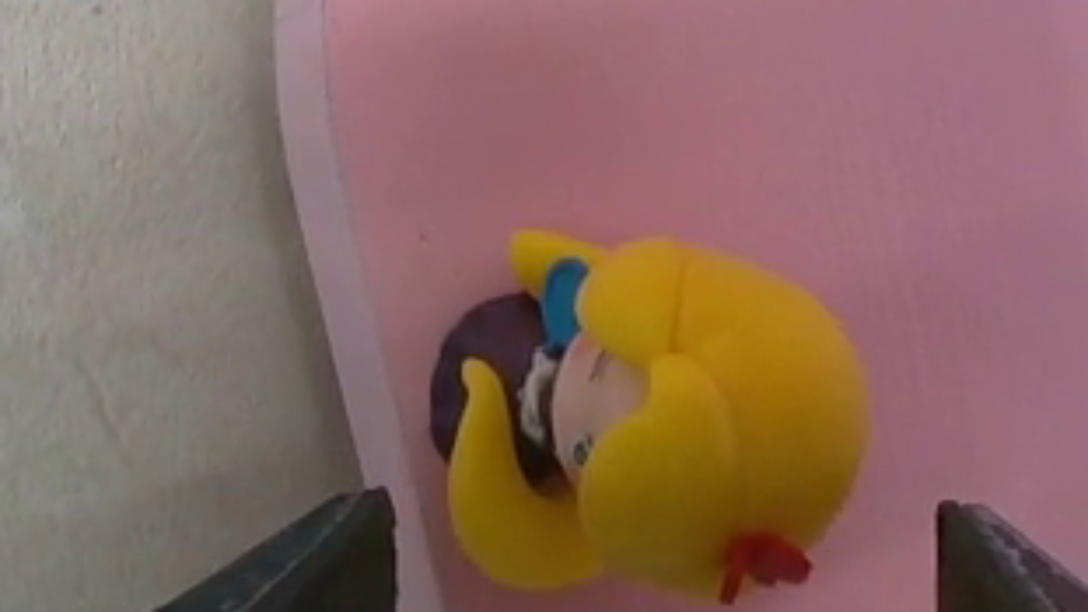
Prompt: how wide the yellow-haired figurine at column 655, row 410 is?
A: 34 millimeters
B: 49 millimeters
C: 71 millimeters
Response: A

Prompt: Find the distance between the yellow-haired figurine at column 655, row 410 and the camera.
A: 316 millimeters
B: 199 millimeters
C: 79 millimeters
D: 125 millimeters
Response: D

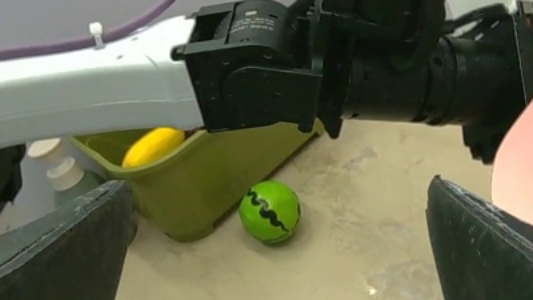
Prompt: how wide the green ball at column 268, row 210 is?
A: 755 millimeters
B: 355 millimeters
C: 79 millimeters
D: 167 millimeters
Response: C

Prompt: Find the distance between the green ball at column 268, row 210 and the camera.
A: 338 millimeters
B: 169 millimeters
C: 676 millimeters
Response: C

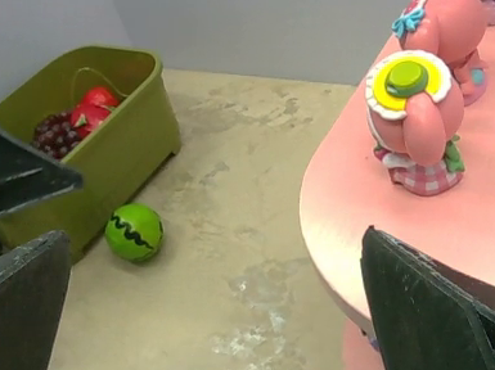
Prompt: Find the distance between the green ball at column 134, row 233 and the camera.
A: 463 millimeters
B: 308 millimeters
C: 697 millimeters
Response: C

